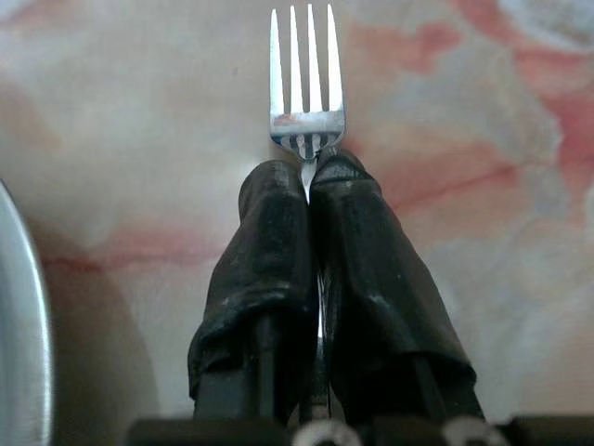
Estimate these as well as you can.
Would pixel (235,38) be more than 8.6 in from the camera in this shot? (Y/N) N
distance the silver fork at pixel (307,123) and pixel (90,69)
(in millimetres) That's roughly 79 mm.
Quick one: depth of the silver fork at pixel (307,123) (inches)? That's 4.7 in.
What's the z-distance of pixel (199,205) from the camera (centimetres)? It's about 10.5 cm away.
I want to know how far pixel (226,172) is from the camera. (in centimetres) That's 10.9 cm.
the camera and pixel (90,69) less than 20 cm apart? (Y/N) Y
